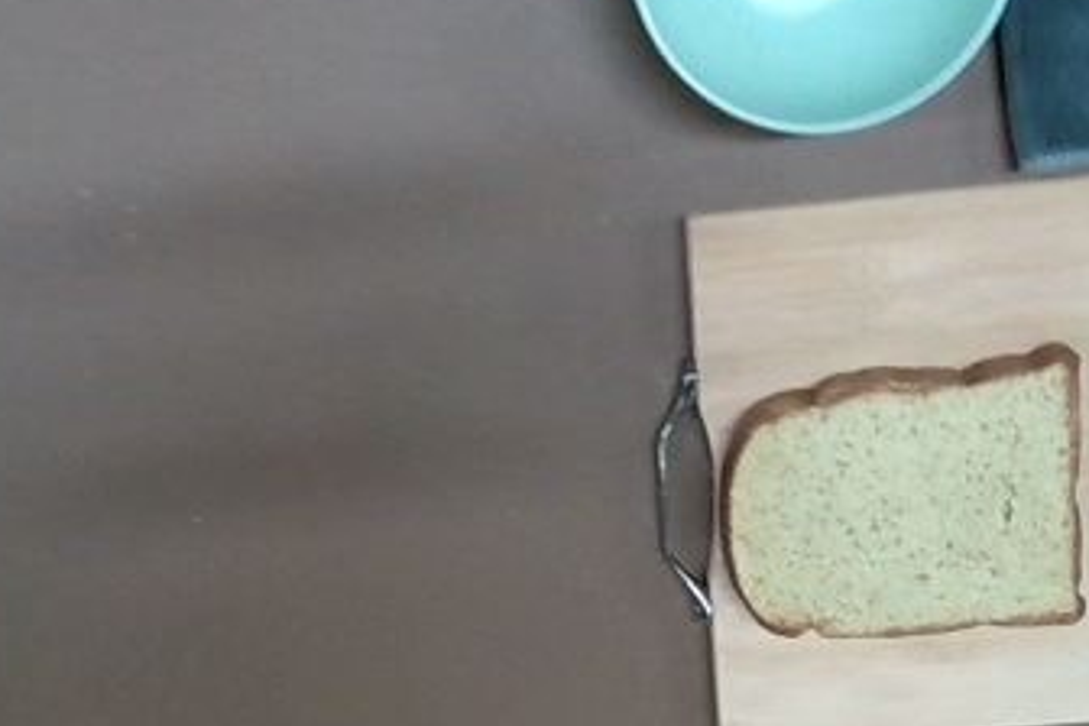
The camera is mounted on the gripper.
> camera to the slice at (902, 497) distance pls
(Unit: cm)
approx. 50.8 centimeters
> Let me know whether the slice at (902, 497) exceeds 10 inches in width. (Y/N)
N
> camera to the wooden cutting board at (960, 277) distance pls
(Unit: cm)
approx. 49.5 centimeters
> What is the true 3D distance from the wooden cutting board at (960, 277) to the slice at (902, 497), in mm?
approx. 91 millimeters
